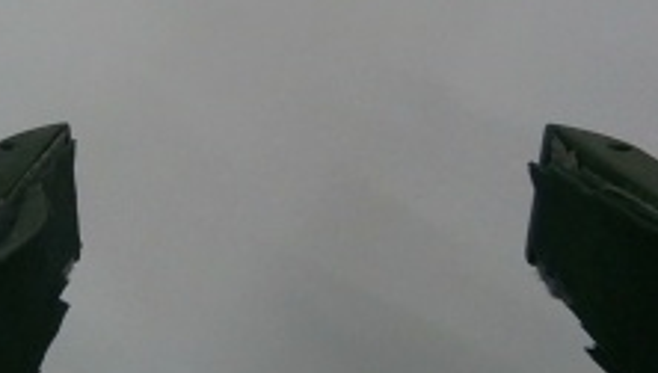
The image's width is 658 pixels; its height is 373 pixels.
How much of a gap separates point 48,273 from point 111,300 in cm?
7.7

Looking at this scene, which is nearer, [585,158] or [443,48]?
[585,158]

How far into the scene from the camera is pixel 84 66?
6.99 inches

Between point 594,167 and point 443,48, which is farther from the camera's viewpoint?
point 443,48

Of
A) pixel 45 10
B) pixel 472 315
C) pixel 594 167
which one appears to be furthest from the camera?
pixel 45 10

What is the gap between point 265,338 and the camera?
0.508ft

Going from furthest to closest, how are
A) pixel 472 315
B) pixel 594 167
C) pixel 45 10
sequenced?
pixel 45 10 → pixel 472 315 → pixel 594 167

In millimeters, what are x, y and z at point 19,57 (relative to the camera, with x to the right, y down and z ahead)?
(-91, -38, 177)

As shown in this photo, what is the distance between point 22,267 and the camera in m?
0.07

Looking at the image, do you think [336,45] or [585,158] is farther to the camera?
[336,45]

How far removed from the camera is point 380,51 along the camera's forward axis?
18.4 cm

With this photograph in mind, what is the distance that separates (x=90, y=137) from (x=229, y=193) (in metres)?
0.04

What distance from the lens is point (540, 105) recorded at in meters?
0.18

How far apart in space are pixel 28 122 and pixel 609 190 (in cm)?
14.7

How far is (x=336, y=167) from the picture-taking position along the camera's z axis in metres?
0.17

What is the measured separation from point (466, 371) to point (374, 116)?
2.64 inches

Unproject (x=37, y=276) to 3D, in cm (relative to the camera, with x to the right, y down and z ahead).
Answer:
(-3.6, 1.1, 7.8)

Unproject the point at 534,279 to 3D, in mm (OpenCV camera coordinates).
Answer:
(48, 22, 164)

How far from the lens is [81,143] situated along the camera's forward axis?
0.17 m

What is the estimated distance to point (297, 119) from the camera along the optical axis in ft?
0.57

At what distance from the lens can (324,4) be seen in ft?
0.62

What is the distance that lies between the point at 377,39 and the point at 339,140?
34 millimetres
